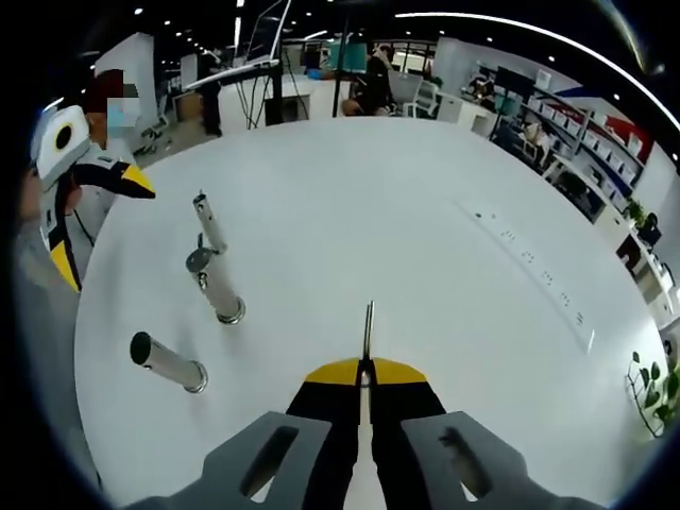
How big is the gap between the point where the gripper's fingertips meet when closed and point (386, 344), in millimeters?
39

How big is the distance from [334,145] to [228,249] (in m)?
0.299

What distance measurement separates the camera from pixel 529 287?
0.697 feet

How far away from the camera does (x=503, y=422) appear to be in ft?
0.380

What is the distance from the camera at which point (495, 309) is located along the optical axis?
18.9 centimetres

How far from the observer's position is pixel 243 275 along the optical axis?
184 mm

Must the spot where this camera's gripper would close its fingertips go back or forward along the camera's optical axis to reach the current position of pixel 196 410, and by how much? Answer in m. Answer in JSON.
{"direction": "back", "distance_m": 0.023}

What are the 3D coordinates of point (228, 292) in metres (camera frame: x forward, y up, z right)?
(0.143, -0.024, -0.090)

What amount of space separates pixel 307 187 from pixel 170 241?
191mm

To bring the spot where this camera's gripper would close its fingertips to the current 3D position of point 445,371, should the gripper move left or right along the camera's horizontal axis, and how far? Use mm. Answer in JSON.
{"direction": "right", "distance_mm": 66}

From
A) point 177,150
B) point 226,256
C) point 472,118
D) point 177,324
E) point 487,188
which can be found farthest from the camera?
point 472,118

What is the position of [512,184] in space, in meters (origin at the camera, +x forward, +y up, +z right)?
(0.419, 0.179, 0.376)

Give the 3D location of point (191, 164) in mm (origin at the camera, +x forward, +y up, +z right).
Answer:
(327, 187, -318)

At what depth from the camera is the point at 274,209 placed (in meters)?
0.248

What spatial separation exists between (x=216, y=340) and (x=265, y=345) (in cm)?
4.2

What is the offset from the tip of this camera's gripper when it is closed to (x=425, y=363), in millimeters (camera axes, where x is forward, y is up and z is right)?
(26, -17, 49)

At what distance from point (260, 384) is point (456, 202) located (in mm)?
328

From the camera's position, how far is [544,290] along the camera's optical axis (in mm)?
212

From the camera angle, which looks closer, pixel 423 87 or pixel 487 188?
pixel 487 188

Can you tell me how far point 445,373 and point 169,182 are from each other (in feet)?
1.567

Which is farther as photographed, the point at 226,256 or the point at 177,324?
the point at 226,256

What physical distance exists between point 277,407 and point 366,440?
0.202ft

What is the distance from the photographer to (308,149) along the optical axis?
14.68 inches

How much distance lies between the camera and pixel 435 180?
0.344 meters

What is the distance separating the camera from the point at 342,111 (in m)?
1.791

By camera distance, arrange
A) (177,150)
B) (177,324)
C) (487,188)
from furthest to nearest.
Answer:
1. (177,150)
2. (487,188)
3. (177,324)

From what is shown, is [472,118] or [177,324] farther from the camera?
[472,118]
